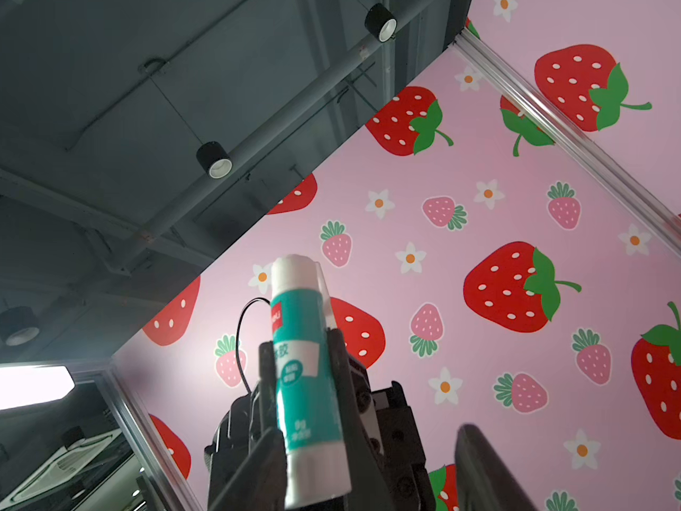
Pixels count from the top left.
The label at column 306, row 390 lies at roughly 11 cm from the camera.
